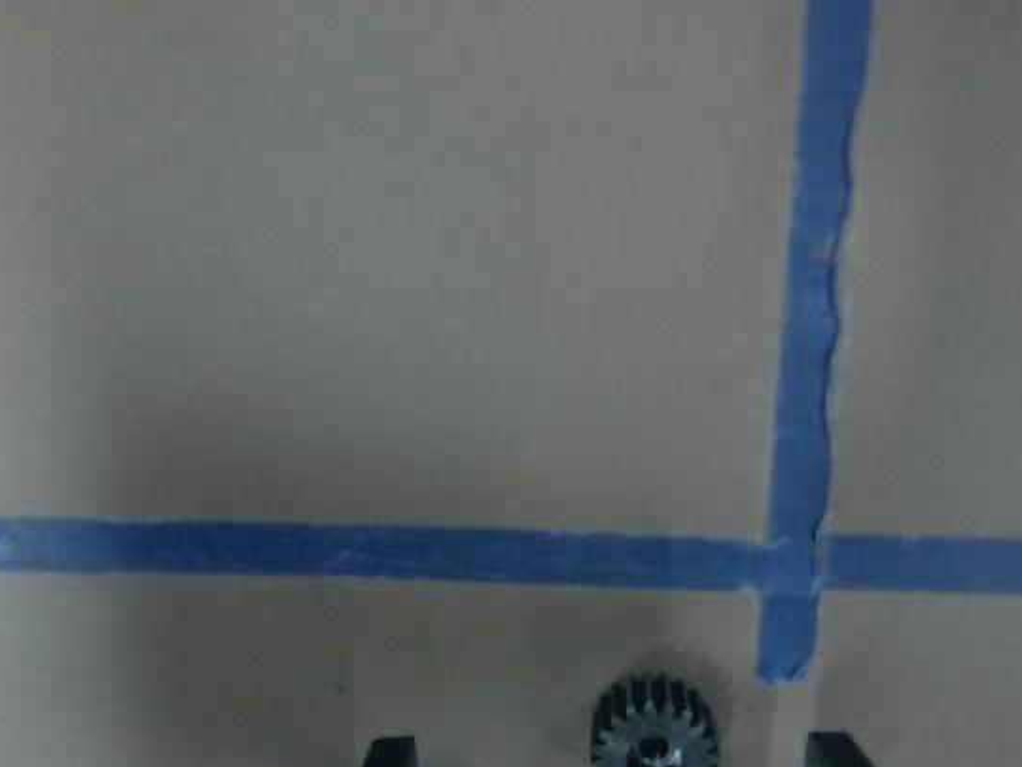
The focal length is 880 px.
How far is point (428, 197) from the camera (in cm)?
14.0
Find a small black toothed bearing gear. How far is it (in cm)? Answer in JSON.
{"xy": [655, 752], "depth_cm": 15.2}
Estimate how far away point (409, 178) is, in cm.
13.9
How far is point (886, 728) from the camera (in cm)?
15.7
